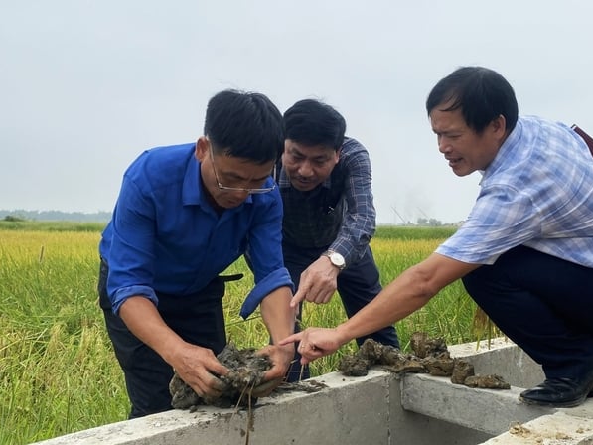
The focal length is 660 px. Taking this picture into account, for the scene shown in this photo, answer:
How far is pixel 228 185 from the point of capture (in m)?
2.13

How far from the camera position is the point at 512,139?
2.14 m

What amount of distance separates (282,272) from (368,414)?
2.05 ft

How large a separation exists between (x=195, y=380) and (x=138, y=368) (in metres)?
0.70

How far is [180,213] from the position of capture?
7.39 ft

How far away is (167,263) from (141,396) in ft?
1.89

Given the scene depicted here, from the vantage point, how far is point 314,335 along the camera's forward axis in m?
2.09

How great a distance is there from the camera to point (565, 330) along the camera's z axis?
2.24m

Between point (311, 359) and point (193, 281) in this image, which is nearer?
point (311, 359)

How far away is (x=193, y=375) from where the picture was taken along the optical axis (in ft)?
6.44

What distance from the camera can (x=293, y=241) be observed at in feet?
11.4

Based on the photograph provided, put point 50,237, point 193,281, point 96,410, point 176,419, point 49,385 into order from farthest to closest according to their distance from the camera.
1. point 50,237
2. point 49,385
3. point 96,410
4. point 193,281
5. point 176,419

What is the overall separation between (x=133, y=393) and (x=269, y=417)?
2.49ft

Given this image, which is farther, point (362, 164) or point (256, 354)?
point (362, 164)

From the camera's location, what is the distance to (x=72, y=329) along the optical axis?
16.9 feet

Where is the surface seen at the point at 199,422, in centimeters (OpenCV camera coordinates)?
(-29, 59, 195)

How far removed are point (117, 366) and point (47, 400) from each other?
84cm

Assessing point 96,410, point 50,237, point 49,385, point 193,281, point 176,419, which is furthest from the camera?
point 50,237

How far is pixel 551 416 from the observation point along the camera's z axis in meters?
1.99

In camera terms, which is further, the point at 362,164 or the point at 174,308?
the point at 362,164

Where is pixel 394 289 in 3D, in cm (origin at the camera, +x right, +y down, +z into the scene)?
(30, 21, 202)

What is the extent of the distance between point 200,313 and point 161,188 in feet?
2.36

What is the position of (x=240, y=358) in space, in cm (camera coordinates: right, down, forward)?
(-18, 44, 215)
